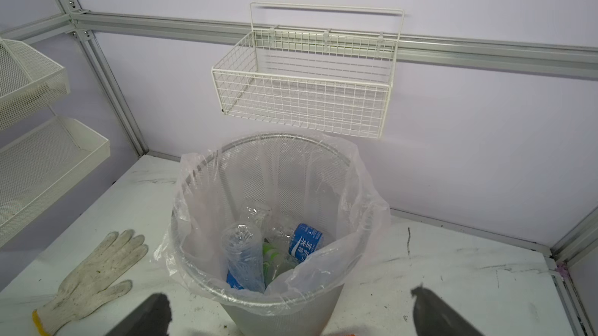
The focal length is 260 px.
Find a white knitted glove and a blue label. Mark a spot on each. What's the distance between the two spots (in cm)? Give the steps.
White knitted glove: at (83, 293), depth: about 53.4 cm
Blue label: at (305, 239), depth: about 46.8 cm
Offset in the image plane: about 47.8 cm
Depth offset = 53.4 - 46.8 = 6.6 cm
Distance = sqrt(offset in the image plane^2 + depth offset^2) = sqrt(47.8^2 + 6.6^2) = 48.3 cm
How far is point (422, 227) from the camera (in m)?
0.619
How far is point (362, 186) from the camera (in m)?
0.334
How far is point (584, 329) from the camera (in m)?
0.484
